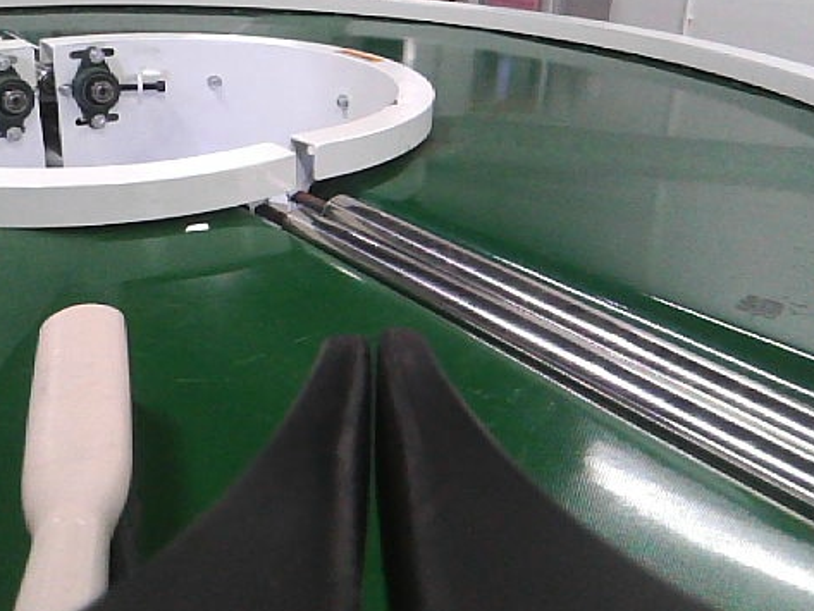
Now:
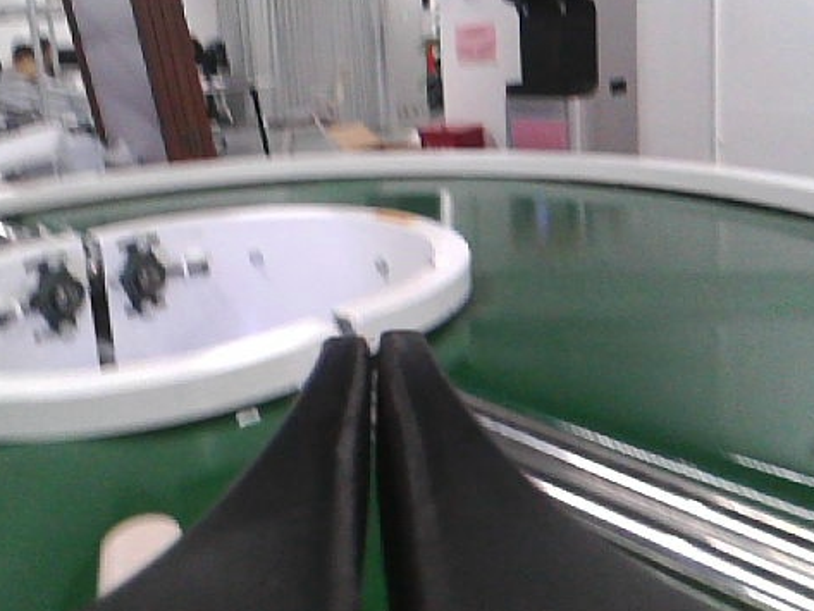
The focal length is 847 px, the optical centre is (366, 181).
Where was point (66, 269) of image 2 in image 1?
[15, 71]
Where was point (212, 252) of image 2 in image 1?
[169, 71]
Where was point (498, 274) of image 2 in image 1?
[457, 119]
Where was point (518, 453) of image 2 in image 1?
[459, 278]
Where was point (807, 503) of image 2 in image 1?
[733, 347]
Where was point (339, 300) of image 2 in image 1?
[298, 130]
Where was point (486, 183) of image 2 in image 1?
[455, 30]
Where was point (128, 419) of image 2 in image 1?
[74, 216]
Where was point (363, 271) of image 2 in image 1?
[323, 104]
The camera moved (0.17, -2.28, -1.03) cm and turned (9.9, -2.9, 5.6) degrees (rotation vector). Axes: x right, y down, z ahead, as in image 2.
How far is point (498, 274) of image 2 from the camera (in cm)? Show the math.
Match in image 1: (457, 119)
Lens distortion: small
Without the rotation = (457, 119) rotated by (-9.9, 2.9, -5.6) degrees = (501, 255)
Shift in y = 255 - 274 = -19 px
Pixels from centre = 255 - 181 = 74 px
Depth = (focal length * move down - pixels from centre * move ahead) / shift = (847 * (-2.28) - 74 * (-1.03)) / (-19) = (-1931.16 - (-76.22)) / (-19) = -1854.94 / (-19) = 97.6 cm
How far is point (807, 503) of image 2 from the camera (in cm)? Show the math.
Match in image 1: (733, 347)
Lens distortion: small
Without the rotation = (733, 347) rotated by (-9.9, 2.9, -5.6) degrees = (827, 469)
Shift in y = 469 - 503 = -34 px
Pixels from centre = 469 - 181 = 288 px
Depth = (focal length * move down - pixels from centre * move ahead) / shift = (847 * (-2.28) - 288 * (-1.03)) / (-34) = (-1931.16 - (-296.64)) / (-34) = -1634.52 / (-34) = 48.1 cm
